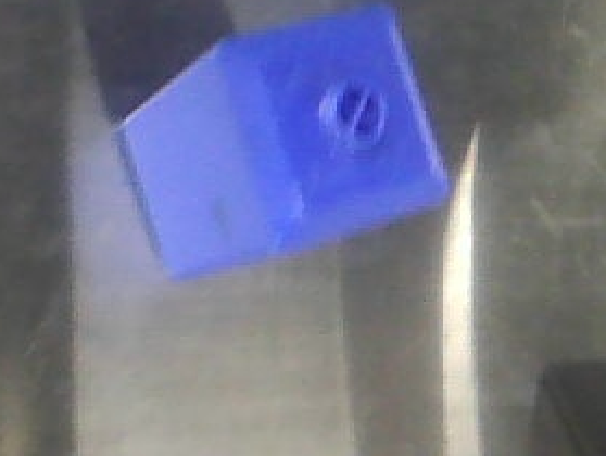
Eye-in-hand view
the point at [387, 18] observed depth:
22.6 centimeters
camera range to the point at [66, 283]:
26.0 centimeters
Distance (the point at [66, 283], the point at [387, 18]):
10.0 centimeters
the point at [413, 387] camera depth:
30.0 centimeters
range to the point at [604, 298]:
33.4 centimeters
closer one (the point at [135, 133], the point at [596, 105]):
the point at [135, 133]
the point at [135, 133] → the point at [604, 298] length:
15.5 centimeters
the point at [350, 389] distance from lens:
29.1 centimeters
